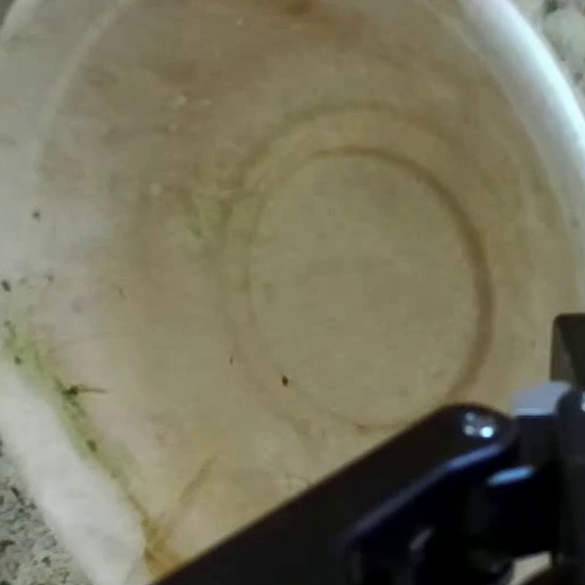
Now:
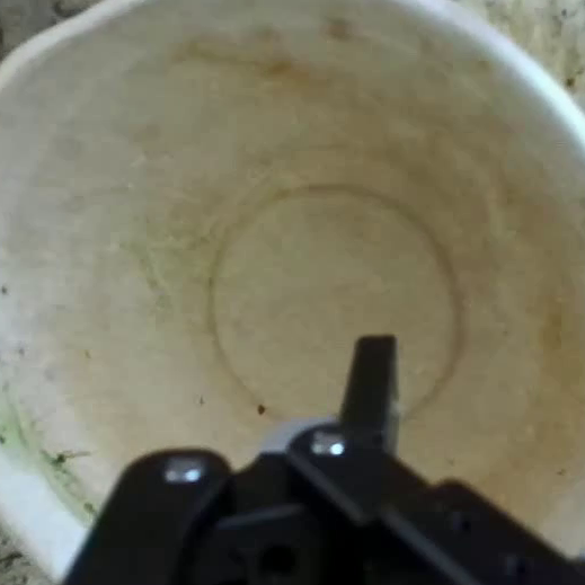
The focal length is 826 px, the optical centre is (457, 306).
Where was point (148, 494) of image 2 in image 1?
on the gripper
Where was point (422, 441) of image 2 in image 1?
hidden
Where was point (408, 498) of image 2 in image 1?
on the gripper
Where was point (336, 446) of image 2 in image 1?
on the gripper
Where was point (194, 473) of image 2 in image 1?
on the gripper
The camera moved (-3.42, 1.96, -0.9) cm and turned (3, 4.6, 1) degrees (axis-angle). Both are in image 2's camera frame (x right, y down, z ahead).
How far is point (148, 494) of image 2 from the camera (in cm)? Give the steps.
Match in image 1: it moves with the camera, so can't triangulate
Estimated depth ≈ 10.4 cm
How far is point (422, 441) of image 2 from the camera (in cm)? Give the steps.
Match in image 1: hidden, so can't triangulate
Estimated depth ≈ 26.1 cm
